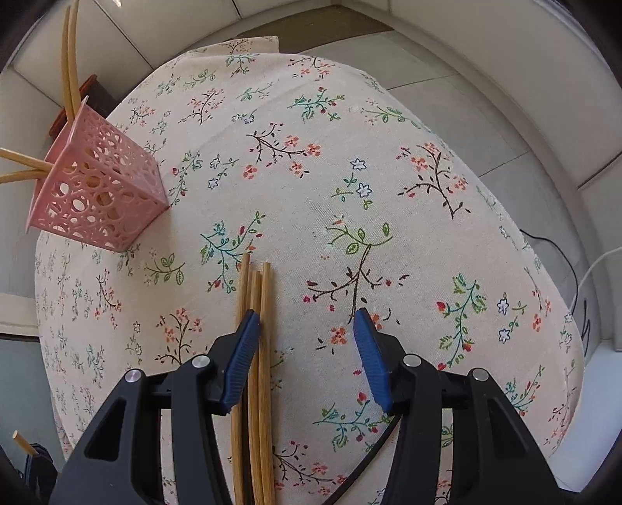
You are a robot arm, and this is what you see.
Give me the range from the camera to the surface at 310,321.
It's roughly 127 millimeters from the lens.
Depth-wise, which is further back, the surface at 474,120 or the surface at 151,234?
The surface at 474,120, by depth.
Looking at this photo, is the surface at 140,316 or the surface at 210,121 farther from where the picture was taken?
The surface at 210,121, it's more distant.
